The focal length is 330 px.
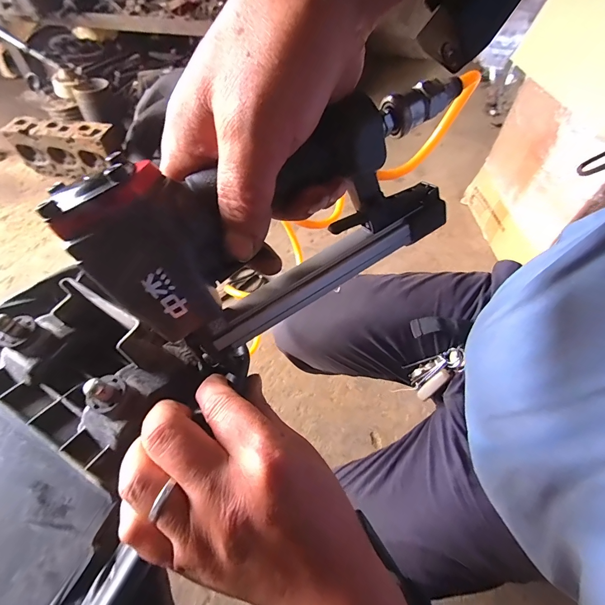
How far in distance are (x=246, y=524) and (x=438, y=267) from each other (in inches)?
39.84

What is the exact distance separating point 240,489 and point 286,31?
19.2cm

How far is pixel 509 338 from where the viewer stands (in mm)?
311

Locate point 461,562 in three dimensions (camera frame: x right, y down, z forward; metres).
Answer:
(0.178, 0.291, 0.371)

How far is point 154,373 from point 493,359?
1.017ft

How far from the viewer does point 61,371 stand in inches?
9.05

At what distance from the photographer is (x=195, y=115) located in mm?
142

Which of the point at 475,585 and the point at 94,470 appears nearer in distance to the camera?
the point at 94,470

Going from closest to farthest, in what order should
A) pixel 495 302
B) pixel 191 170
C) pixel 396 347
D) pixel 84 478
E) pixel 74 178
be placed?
pixel 191 170, pixel 84 478, pixel 495 302, pixel 396 347, pixel 74 178

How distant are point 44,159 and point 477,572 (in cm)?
165.3

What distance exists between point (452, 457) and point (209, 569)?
368 millimetres

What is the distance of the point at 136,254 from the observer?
15.2 centimetres

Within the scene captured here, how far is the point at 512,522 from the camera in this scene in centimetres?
30.7

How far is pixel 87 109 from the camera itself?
1338 mm

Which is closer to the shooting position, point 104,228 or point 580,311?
point 104,228

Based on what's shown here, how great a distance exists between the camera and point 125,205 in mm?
143

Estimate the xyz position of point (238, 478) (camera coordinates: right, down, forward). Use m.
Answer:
(-0.031, 0.086, 0.162)

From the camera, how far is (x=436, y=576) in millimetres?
374

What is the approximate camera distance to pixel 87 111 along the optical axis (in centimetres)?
133.5

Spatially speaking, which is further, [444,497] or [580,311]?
[444,497]

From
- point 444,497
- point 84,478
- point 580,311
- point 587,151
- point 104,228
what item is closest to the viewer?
point 104,228

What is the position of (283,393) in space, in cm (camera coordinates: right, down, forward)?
(-4.5, 21.6, 78.7)

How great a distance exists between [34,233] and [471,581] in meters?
1.38
